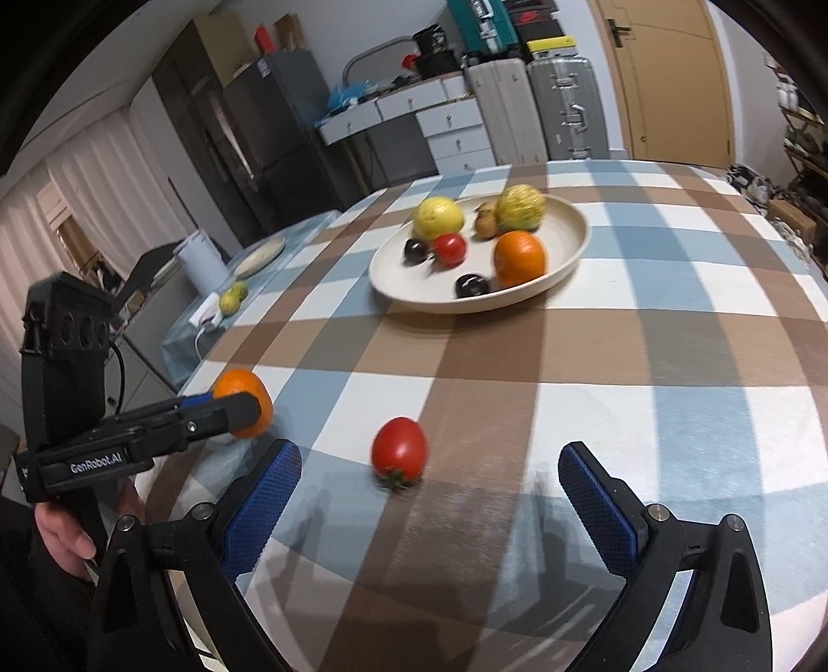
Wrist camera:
The tomato at (401, 446) doesn't move. Which way, right or left, does the plate at (263, 255) need to travel in the image to reach it?
Right

To reach the plate at (263, 255), does the orange at (518, 253) need to go left or right, judging by the image?
Left

Which 3D move takes the dark fruit at (470, 285) to the plate at (263, 255), stated as camera left/right, up/down and forward/back distances?
22.0 inches to the left, then 10.8 inches up, then 26.1 inches forward

Against the tomato at (401, 446), is the dark fruit at (470, 285) nearer to or farther from the camera? Reply closer or farther.
Farther

Which direction on screen, down or up, brings the plate at (263, 255) to the tomato at (401, 446)?
Down

Looking at the plate at (263, 255), would the orange at (518, 253) have to come closer to the camera or go farther from it to end up there?
Farther

The tomato at (401, 446) wider than 2 inches? Write 1 for yes and 0 for no.
0

